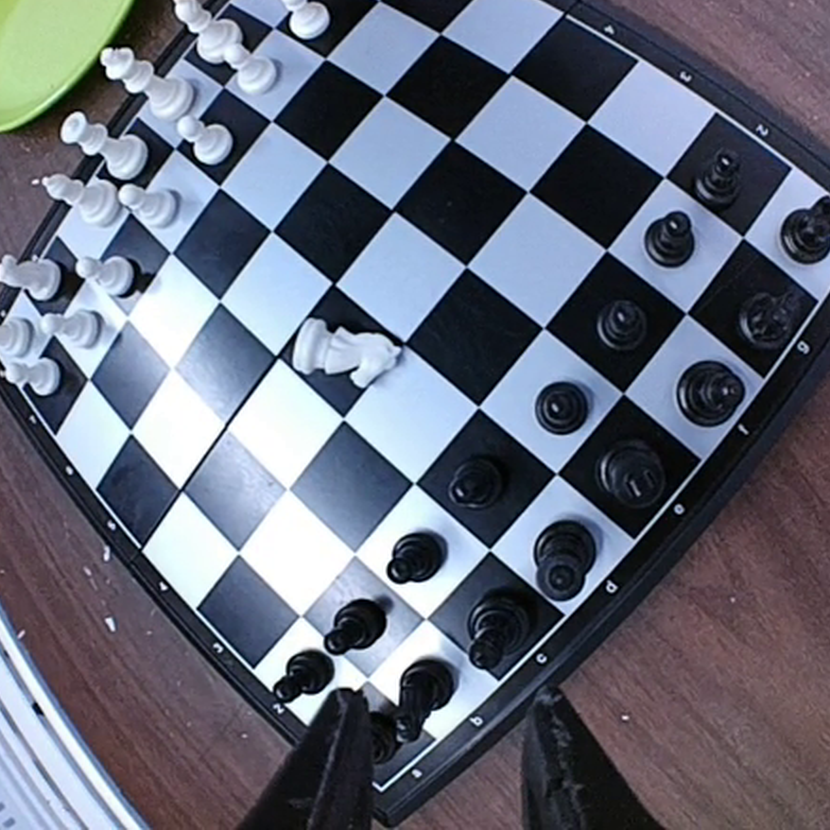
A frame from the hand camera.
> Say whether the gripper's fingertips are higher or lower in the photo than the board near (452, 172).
Lower.
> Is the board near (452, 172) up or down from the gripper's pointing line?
Up.
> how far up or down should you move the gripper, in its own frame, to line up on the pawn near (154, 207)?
Up by 54mm.
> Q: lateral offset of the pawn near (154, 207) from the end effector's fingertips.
Left by 110mm.
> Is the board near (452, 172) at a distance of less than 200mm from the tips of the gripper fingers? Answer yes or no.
Yes.
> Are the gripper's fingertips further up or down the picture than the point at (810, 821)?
Up.
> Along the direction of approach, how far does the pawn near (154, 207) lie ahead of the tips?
~168mm.
